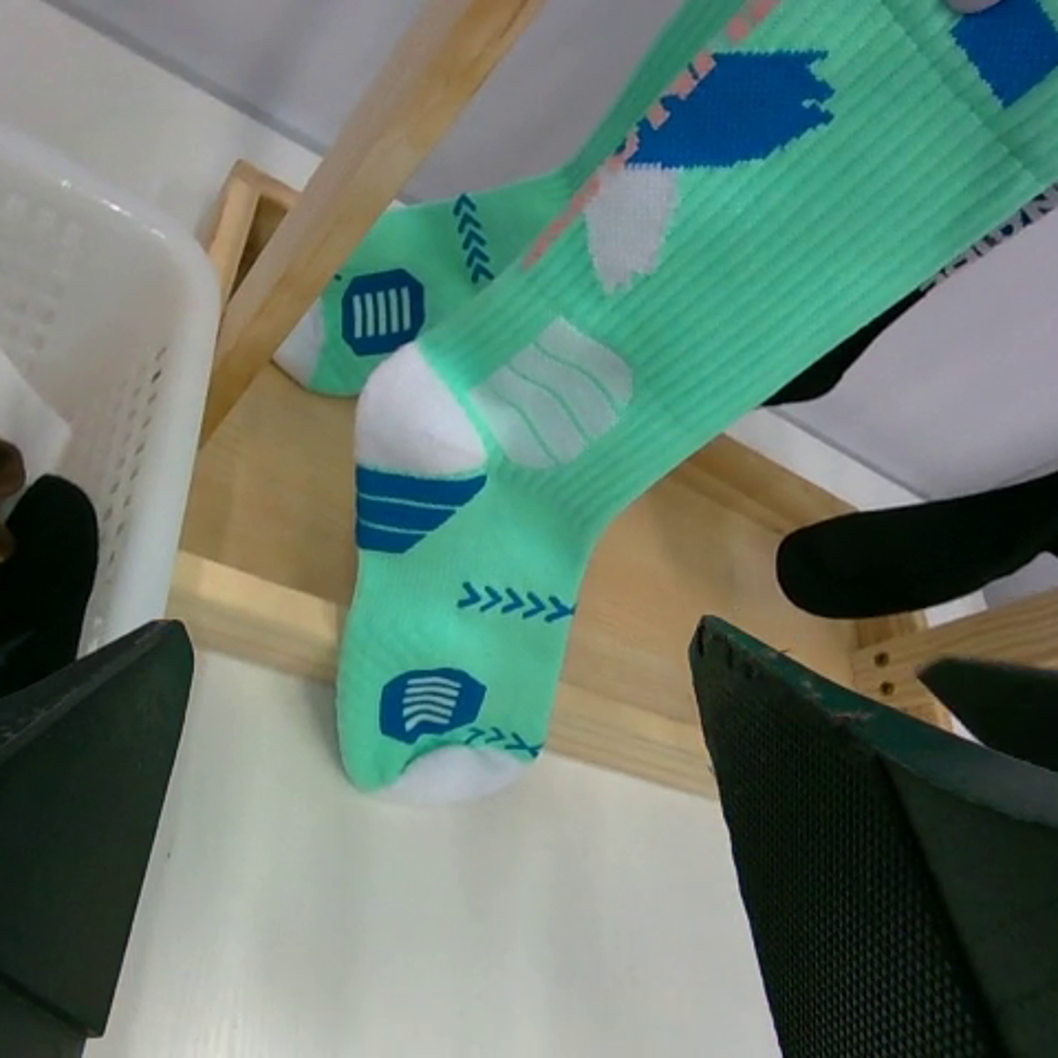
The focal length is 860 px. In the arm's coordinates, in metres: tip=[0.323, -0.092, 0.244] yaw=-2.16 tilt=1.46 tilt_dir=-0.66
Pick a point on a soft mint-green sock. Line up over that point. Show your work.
Soft mint-green sock: pixel (858, 137)
Where the gripper would land: (86, 863)
Error right in the picture: about 0.077 m
Error up in the picture: about 0.125 m
Picture right, in the arm's axes = (cos(yaw), sin(yaw)) = (cos(-2.16), sin(-2.16)) = (-0.556, -0.831)
Picture up, in the arm's axes = (-sin(yaw), cos(yaw)) = (0.831, -0.556)
Move = error right * picture right + error up * picture up = 0.077 * (-0.556, -0.831) + 0.125 * (0.831, -0.556) = (0.061, -0.133) m
Target = tip + move = (0.323, -0.092) + (0.061, -0.133) = (0.384, -0.225) m
Length of the move = sqrt(0.061^2 + (-0.133)^2) = 0.146 m
Lined up before moving (within 0.02 m)? 0.146 >= 0.02, so no
